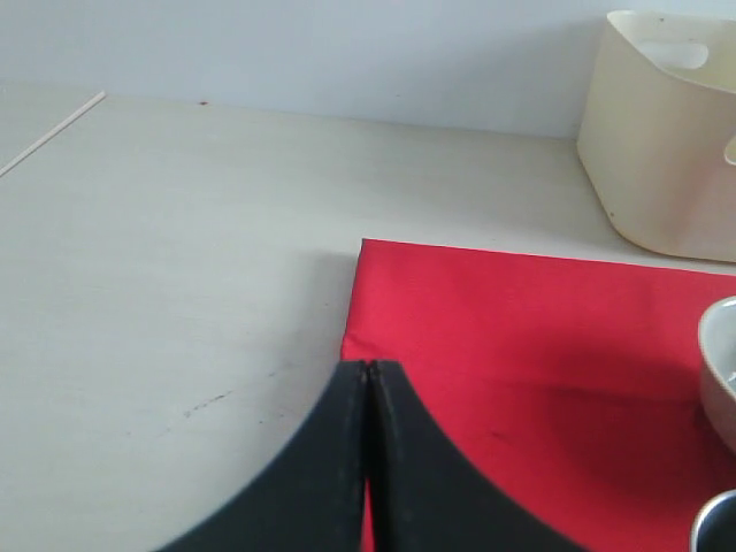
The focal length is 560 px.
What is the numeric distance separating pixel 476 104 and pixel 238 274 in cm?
37.5

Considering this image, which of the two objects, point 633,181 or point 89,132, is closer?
point 633,181

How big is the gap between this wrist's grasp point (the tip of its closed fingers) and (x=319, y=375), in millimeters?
226

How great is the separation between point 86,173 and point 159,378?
27.7cm

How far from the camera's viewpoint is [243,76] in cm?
65.6

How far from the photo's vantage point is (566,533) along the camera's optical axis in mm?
260

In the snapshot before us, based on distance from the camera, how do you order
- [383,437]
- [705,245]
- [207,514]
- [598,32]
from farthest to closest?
[598,32], [705,245], [207,514], [383,437]

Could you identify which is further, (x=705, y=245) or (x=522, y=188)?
(x=522, y=188)

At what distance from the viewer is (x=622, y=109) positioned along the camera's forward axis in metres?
0.489

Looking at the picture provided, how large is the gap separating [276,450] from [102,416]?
0.097 metres

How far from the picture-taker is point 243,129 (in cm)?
62.6

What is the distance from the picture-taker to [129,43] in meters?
0.644

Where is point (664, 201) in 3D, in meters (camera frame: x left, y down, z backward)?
(-0.234, -0.038, -0.449)

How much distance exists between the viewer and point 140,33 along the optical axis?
0.637m

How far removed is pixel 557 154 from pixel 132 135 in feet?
1.494

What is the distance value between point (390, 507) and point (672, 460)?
0.936 feet

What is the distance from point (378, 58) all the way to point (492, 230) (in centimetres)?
26.1

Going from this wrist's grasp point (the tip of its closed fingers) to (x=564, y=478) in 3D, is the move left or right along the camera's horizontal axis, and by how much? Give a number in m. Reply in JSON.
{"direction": "right", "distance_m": 0.097}

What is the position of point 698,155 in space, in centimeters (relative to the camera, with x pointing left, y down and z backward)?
(-24.2, -6.9, -41.6)

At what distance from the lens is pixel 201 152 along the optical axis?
57.2cm

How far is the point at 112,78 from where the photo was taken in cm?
67.1

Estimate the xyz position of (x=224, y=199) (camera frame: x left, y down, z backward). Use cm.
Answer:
(12.5, -4.5, -50.2)

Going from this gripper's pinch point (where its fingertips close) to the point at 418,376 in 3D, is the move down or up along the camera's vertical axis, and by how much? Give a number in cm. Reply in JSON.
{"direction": "down", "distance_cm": 4.2}

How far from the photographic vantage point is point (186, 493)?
0.274 meters

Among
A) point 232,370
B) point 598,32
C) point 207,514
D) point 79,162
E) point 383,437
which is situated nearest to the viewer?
point 383,437

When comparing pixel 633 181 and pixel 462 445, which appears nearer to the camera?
pixel 462 445

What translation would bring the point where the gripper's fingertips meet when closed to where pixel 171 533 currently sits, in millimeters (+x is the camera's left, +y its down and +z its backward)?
(89, 96, -139)
